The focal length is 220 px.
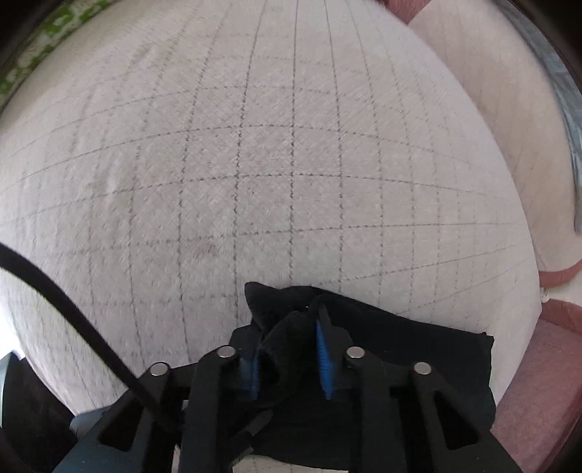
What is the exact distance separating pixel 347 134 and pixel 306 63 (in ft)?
0.241

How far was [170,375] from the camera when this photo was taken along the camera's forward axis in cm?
6.7

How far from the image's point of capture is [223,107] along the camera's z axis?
0.120 meters

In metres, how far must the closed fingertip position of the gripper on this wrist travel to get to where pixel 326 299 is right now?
0.024

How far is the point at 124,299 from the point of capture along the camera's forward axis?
109mm

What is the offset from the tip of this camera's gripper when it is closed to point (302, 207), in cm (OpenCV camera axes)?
(0.8, -6.2, 0.5)

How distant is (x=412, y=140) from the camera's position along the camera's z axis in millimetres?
157

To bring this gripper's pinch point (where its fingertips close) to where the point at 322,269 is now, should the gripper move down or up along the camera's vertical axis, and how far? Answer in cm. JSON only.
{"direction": "up", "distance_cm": 2.4}

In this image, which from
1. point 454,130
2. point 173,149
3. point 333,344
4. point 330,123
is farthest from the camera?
point 454,130

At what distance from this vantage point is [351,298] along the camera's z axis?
0.474 feet

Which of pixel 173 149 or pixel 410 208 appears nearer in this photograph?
pixel 173 149

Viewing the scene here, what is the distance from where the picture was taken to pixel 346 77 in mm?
141

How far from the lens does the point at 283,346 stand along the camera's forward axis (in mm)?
99

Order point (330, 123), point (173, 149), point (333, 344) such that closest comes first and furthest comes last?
point (333, 344), point (173, 149), point (330, 123)

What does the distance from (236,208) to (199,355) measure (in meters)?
0.093

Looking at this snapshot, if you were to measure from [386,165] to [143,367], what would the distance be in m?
0.226

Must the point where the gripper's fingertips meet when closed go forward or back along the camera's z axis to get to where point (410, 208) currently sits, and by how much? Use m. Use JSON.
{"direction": "forward", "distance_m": 0.027}

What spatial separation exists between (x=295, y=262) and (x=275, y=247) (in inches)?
0.59

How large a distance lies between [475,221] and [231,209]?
24.7 centimetres

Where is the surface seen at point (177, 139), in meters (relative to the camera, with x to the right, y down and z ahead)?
(-0.069, -0.069, 0.115)

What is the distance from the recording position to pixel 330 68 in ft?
0.451

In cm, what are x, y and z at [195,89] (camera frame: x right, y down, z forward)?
(-6.3, -11.0, 11.5)

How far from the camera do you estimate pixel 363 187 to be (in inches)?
5.70

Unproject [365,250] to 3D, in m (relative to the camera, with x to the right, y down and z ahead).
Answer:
(0.053, 0.000, 0.146)

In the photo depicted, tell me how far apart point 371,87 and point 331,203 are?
121 millimetres

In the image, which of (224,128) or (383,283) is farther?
(383,283)

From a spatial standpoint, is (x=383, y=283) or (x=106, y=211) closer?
(x=106, y=211)
